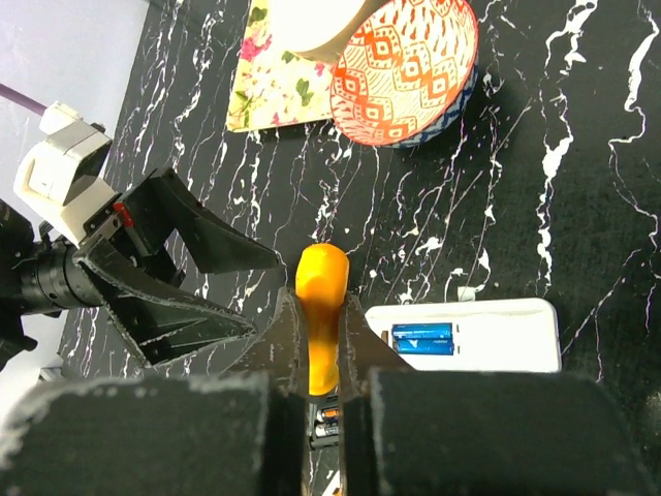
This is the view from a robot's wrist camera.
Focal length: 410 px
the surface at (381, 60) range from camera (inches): 13.1
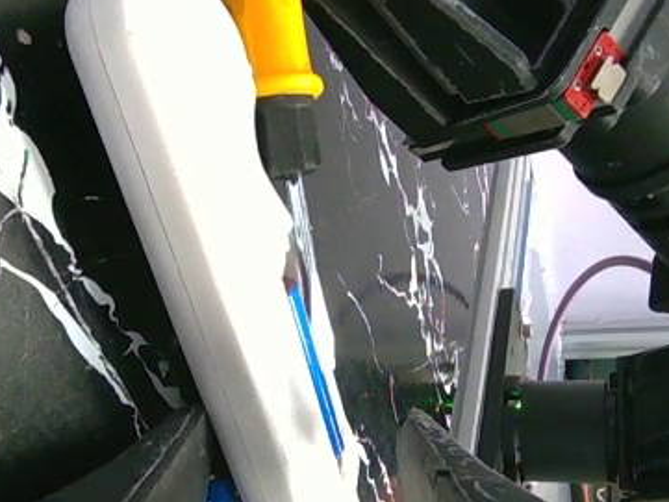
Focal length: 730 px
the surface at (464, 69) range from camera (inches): 6.9
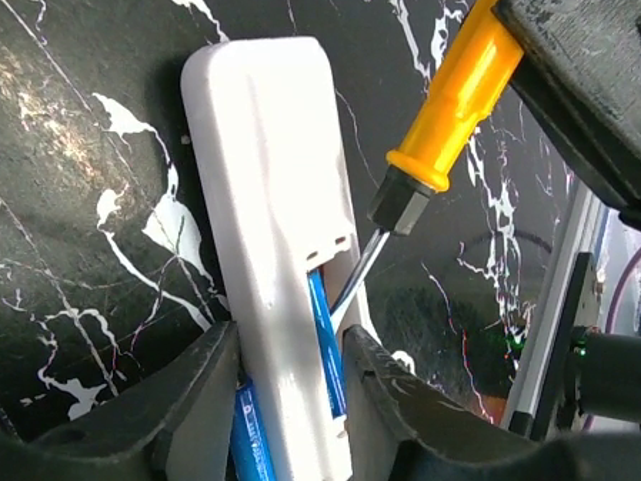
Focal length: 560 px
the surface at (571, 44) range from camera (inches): 5.6
